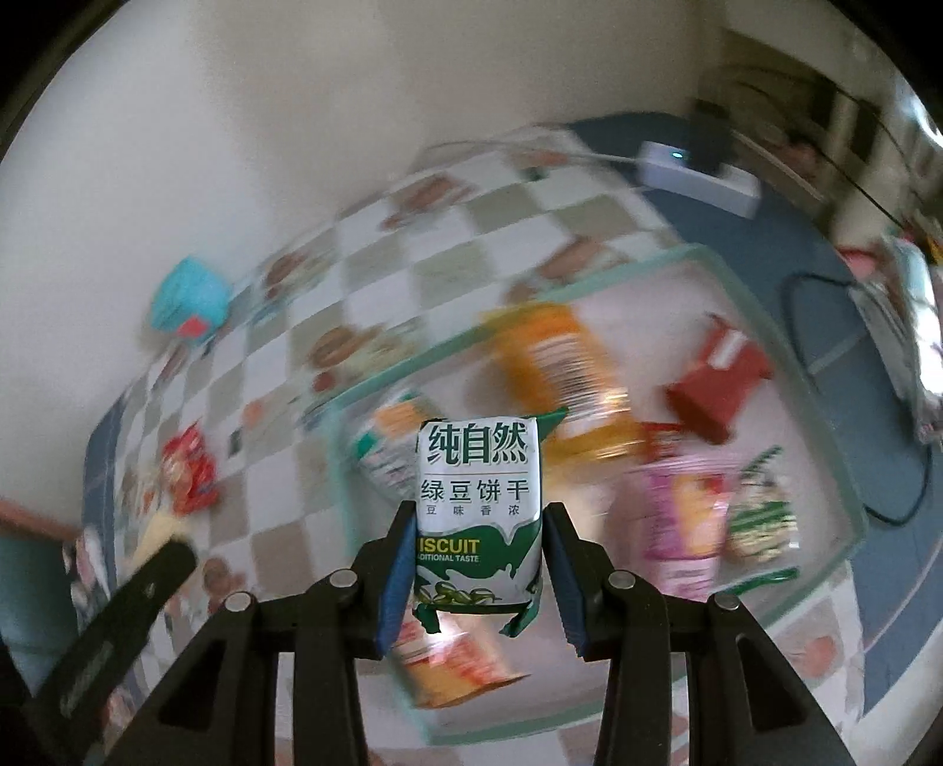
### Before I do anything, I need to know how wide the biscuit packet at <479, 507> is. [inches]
About 1.5 inches.

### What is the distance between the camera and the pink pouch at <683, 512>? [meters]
Around 0.138 meters.

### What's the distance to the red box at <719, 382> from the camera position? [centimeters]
Its depth is about 17.1 centimeters.

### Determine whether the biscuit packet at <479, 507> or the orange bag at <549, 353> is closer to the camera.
The biscuit packet sits closer.

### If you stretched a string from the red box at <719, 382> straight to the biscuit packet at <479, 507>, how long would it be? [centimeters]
15.7 centimeters or so.

